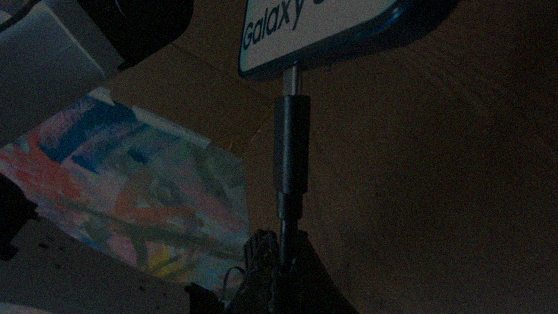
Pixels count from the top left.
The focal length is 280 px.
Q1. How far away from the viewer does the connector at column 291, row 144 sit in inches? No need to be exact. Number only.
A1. 3

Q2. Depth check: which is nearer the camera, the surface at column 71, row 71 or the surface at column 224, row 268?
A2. surface at column 71, row 71

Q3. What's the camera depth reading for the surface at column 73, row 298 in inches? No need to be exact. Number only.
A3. 10

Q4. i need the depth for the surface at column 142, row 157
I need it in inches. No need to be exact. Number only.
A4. 34

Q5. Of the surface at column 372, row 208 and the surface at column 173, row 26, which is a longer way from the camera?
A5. surface at column 372, row 208

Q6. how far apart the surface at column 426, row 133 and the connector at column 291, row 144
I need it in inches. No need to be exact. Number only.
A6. 13

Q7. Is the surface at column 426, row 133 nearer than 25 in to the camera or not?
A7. yes

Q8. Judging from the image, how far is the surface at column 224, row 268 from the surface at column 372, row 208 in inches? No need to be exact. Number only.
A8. 40

